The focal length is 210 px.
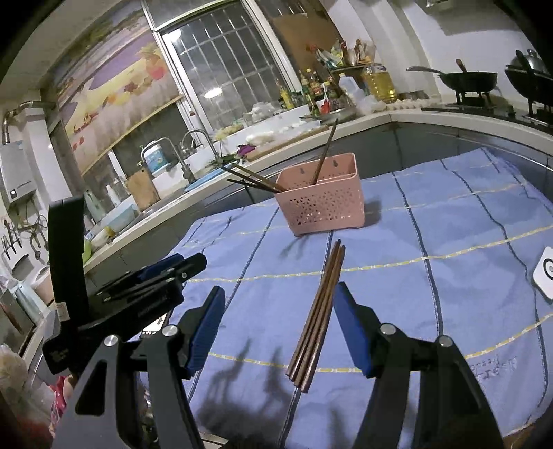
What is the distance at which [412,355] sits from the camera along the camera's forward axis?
0.202 ft

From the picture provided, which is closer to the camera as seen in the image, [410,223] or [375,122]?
[410,223]

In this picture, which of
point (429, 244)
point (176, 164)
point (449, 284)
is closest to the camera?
point (449, 284)

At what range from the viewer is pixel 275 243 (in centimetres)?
44.5

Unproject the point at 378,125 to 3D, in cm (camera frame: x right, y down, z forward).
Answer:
(44.9, -50.0, 79.2)

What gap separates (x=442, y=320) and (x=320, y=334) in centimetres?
15.4

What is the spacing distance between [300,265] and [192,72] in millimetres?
1580

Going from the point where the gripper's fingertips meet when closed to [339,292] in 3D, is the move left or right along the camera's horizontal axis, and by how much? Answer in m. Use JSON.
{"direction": "right", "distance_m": 0.032}

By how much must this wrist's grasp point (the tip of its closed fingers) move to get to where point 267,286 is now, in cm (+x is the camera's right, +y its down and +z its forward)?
(-2.1, 5.0, 22.3)

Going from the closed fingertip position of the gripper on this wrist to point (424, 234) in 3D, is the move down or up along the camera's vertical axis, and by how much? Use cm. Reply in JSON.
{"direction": "up", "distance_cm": 3.9}

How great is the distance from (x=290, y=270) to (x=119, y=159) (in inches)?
60.93

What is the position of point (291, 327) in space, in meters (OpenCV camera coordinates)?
(0.017, 0.126, 0.272)

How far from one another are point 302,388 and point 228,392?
3.99 inches

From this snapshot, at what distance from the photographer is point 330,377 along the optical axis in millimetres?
196

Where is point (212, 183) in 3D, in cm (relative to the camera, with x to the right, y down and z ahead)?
(-26.7, -21.0, 80.4)

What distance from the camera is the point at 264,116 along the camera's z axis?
3.854 ft

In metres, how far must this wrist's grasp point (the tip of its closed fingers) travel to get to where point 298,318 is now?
0.17

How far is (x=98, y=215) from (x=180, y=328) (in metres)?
1.80

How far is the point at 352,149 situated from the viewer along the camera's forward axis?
2.700 ft

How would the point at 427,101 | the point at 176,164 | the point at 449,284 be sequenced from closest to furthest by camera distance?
the point at 449,284
the point at 427,101
the point at 176,164

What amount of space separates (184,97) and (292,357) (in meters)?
1.50

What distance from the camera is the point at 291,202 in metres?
0.39

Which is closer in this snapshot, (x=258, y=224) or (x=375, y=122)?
(x=258, y=224)

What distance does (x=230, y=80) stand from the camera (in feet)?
3.94

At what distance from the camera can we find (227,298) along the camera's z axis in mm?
365

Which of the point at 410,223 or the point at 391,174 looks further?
the point at 391,174

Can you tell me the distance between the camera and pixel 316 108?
45.05 inches
